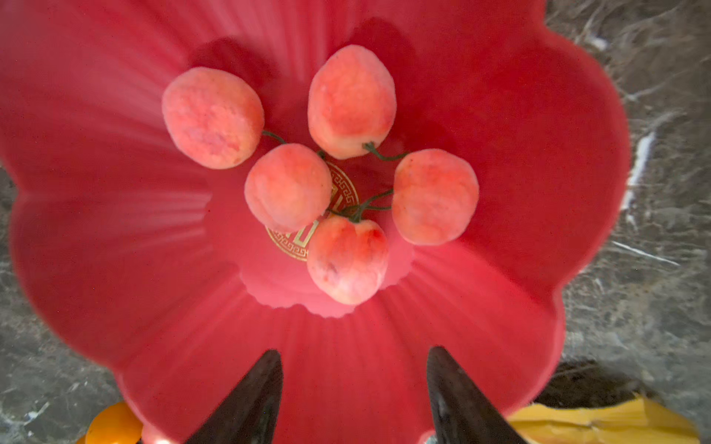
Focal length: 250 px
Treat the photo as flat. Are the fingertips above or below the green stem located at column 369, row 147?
Below.
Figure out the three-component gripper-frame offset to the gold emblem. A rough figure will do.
Left: 2 inches, then up: 0 inches, then forward: 3 inches.
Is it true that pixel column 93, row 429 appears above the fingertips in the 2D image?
No.
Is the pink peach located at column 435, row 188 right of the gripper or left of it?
Right.
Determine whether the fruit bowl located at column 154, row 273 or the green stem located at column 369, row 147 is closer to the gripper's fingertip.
The green stem.
